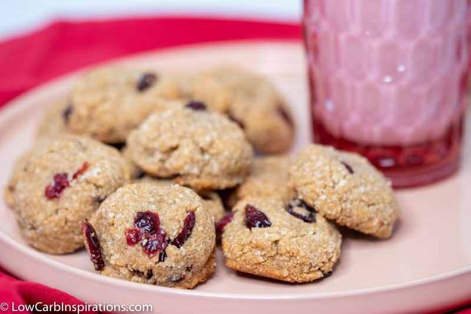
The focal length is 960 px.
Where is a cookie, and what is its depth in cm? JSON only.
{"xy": [153, 236], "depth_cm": 32.5}
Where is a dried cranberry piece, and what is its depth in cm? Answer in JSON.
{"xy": [93, 245], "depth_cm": 33.2}
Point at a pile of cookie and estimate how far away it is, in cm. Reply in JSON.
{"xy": [190, 181], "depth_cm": 35.8}
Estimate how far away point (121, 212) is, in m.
0.329
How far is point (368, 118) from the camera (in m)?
0.397
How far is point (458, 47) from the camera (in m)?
0.385
